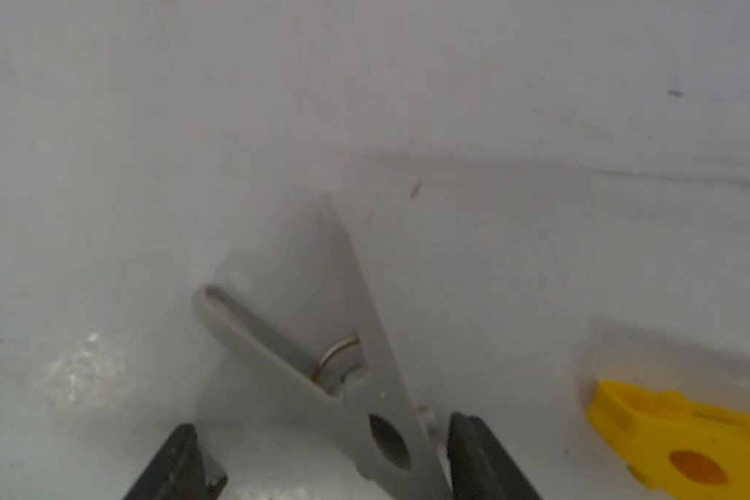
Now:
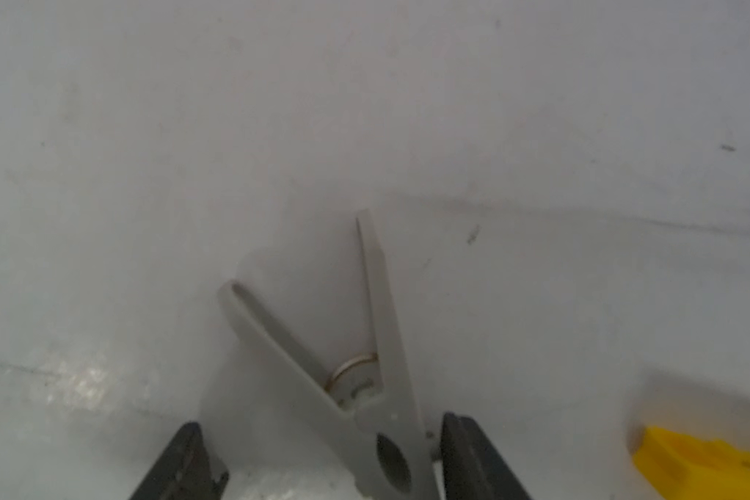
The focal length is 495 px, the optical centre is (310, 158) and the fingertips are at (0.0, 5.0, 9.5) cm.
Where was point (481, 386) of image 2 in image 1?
[435, 346]
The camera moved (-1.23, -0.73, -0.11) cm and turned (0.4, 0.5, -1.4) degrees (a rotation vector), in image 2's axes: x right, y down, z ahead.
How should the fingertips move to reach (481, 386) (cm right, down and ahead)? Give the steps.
In image 1: (435, 346)
Lens distortion: small
Without the rotation = (435, 346) rotated by (-0.4, -0.5, 1.4) degrees = (426, 353)
Disparity in x = 426 − 481 = -55 px
Pixels from centre = 426 − 310 = 116 px
Depth = (focal length × move right − pixels from centre × move ahead) / disparity = (495 × (-1.23) − 116 × (-0.11)) / (-55) = (-608.85 − (-12.76)) / (-55) = -596.09 / (-55) = 10.8 cm
Right of the camera ≈ 3.7 cm
Down from the camera ≈ 4.6 cm
Offset = (right, down, depth) − fingertips = (3.7, 4.6, 10.8) − (0.0, 5.0, 9.5) = (3.7, -0.4, 1.3) cm
If I closed now, would that point be between the fingertips? maybe
